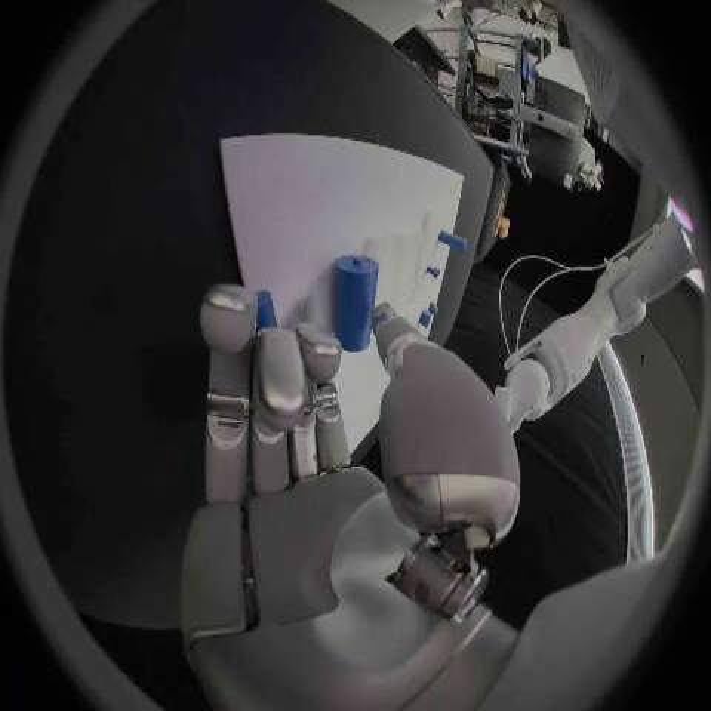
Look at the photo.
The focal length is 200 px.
Pixel (199, 214) sits 7 cm from the camera.
Looking through the camera, pixel (242, 205) is about 8 cm away.
From the viewpoint of this photo, pixel (461, 328) is 145 cm away.
From the viewpoint of this photo, pixel (205, 387) is 11 cm away.
Of the two, pixel (430, 194) and pixel (471, 188), the one nearest the camera is pixel (430, 194).
Pixel (185, 381) sits 9 cm from the camera.
The straight-line distance between pixel (242, 205) and pixel (185, 381) is 9 cm.
